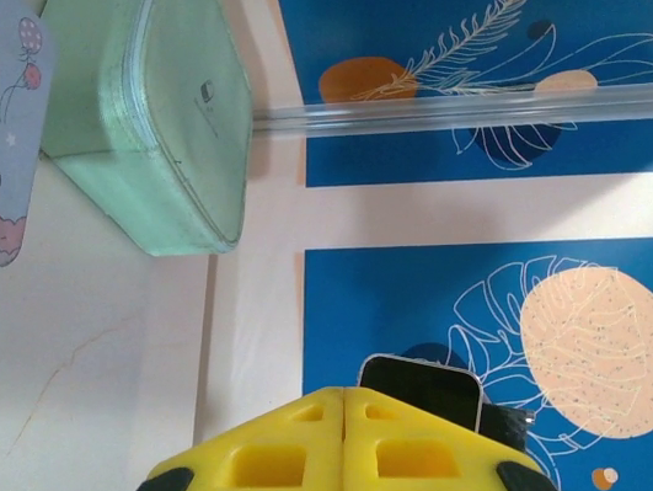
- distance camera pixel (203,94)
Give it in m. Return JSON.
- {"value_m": 0.450}
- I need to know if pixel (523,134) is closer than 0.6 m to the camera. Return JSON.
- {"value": false}
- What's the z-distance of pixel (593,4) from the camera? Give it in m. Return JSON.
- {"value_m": 0.623}
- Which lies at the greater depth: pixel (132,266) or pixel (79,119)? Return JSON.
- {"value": "pixel (132,266)"}
